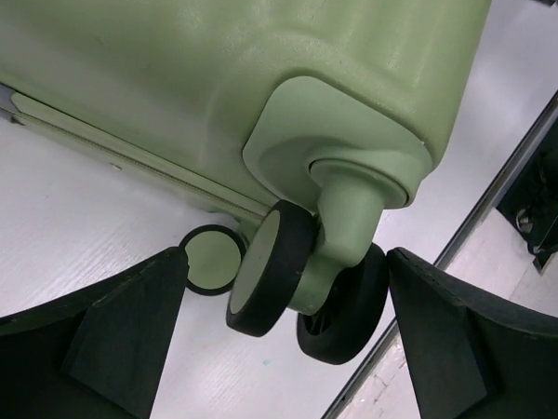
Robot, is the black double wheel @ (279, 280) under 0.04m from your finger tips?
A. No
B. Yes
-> B
